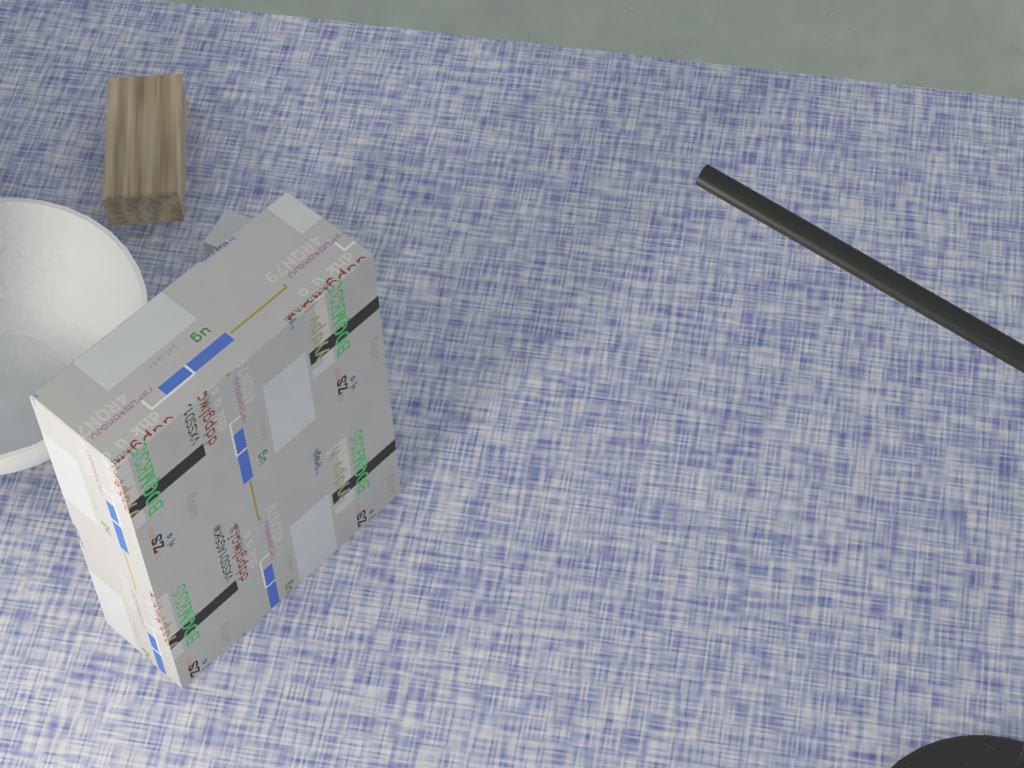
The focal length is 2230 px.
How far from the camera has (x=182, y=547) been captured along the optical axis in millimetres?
1092

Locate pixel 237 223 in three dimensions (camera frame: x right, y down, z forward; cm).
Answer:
(-16.6, -9.7, 134.5)

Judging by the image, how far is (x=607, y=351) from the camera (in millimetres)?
1300

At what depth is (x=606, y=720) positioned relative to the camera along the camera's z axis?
1.160m

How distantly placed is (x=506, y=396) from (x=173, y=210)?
24.3 cm

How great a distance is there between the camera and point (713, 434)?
1.264 meters

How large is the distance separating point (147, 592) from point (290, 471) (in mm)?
95

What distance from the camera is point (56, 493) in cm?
125.1

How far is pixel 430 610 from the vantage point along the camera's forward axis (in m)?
1.201

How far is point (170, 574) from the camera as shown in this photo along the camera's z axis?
1098mm

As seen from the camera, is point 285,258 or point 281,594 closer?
point 285,258

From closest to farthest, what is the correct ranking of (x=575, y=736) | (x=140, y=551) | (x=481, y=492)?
1. (x=140, y=551)
2. (x=575, y=736)
3. (x=481, y=492)

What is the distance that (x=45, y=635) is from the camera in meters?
1.197

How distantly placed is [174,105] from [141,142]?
0.035m

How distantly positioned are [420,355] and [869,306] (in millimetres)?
266

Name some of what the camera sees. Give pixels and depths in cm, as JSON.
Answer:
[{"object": "block", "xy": [145, 150], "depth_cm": 136.3}]

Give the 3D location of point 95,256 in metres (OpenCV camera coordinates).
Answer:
(-0.242, -0.074, 1.296)

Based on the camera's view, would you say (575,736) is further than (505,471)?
No
